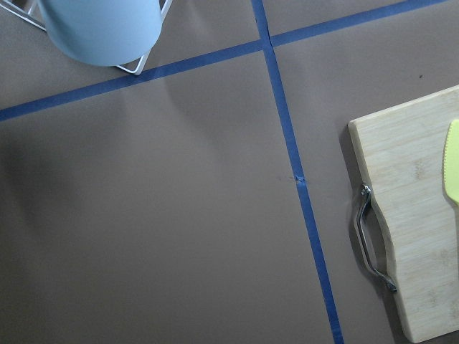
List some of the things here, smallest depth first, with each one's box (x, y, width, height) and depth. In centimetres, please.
1. light blue container: [38, 0, 124, 66]; 18.7 cm
2. wooden cutting board: [349, 86, 110, 257]; 30.5 cm

